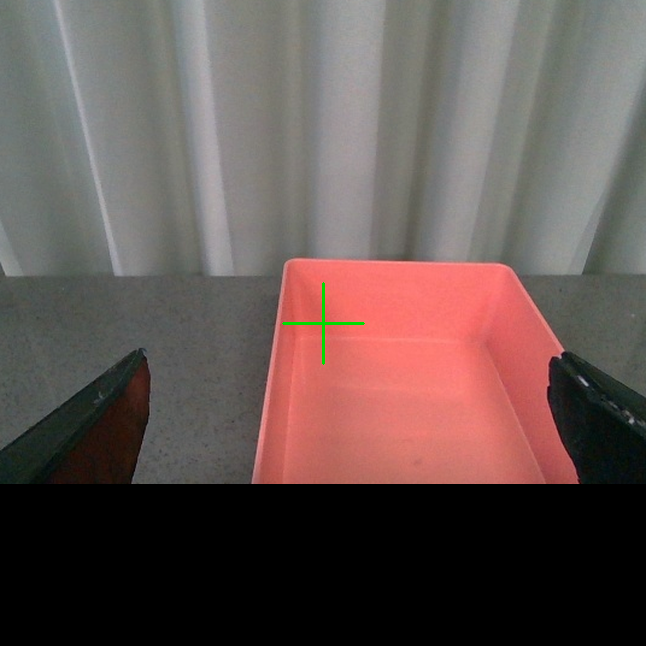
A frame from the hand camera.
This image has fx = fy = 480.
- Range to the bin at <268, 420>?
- 32.8 cm
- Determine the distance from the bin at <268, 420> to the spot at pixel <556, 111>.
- 52.8 cm
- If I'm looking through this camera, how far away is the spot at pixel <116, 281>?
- 65.6 cm
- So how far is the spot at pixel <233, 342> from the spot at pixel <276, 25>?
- 36.6 cm
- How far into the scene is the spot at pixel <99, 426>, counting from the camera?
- 7.6 cm
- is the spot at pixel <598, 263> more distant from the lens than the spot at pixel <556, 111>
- Yes
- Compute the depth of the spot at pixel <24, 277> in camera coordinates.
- 65.8 cm
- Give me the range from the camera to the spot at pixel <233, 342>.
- 54.5 cm
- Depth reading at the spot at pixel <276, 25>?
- 55.1 cm
